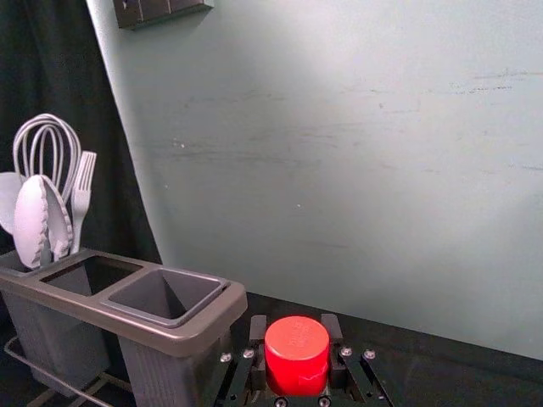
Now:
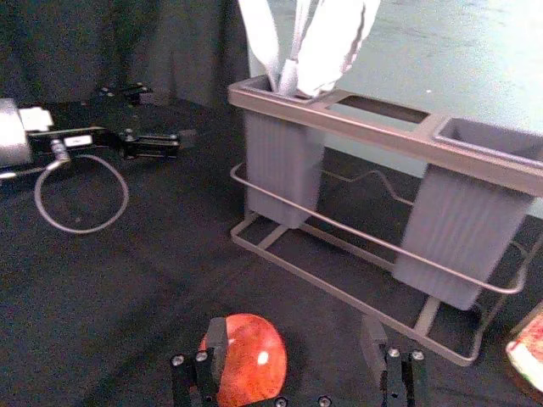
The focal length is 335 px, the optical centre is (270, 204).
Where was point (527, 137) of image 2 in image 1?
[205, 282]
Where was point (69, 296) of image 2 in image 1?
out of view
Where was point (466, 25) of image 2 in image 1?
[308, 149]
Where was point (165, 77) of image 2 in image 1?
hidden
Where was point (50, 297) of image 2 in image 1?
out of view
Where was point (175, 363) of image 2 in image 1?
on the gripper
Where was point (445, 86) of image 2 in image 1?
[310, 198]
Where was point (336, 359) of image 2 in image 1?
out of view
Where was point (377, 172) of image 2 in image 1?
hidden
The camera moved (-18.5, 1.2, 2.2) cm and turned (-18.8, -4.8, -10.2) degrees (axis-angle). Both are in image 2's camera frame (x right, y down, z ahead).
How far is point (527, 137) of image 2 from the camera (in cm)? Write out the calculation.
Same point in image 1: (205, 282)
Lens distortion: small
Without the rotation = (205, 282) rotated by (18.8, 4.8, 10.2) degrees = (232, 161)
Shift in x = 232 - 527 = -295 px
Pixels from centre = 232 - 270 = -38 px
Depth = (focal length · move right - pixels from centre · move ahead) / shift = (335 · (-18.5) - (-38) · 2.2) / (-295) = (-6197.5 - (-83.6)) / (-295) = -6113.9 / (-295) = 20.7 cm
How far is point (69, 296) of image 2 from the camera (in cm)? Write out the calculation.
Same point in image 1: out of view, so can't triangulate
Depth by eye ≈ 29.8 cm
